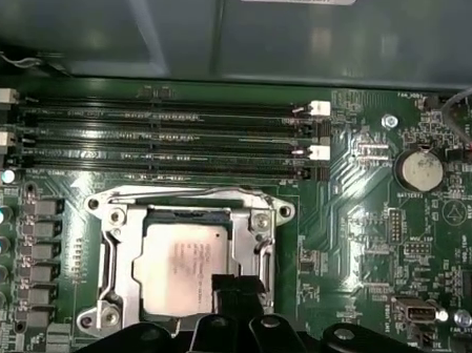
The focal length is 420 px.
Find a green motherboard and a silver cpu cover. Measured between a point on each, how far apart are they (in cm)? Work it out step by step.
Green motherboard: pixel (376, 245), depth ≈ 20.3 cm
Silver cpu cover: pixel (168, 236), depth ≈ 19.5 cm
Difference across the image ≈ 10.2 cm
Depth difference = 20.3 − 19.5 = 0.8 cm
Straight-line distance = √(difference across the image² + depth difference²) = √(10.2² + 0.8²) = 10.2 cm
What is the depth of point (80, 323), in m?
0.197
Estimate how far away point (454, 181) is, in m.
0.207
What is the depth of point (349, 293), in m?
0.201
